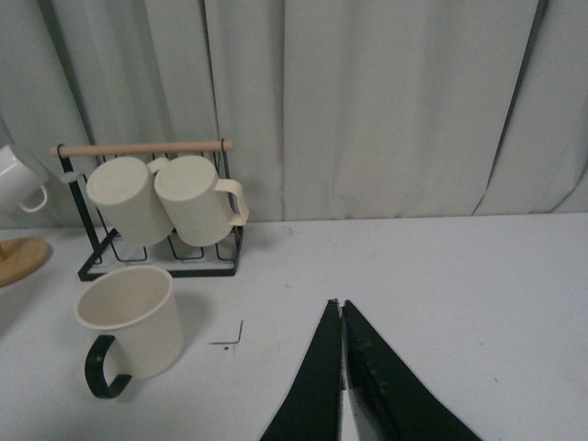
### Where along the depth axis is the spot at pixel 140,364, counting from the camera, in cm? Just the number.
36.1

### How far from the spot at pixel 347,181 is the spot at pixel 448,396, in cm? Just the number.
34.9

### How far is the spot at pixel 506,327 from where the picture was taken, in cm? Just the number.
43.5

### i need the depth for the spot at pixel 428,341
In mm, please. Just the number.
420

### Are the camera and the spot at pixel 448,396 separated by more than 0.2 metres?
yes

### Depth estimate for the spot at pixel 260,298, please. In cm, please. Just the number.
48.8

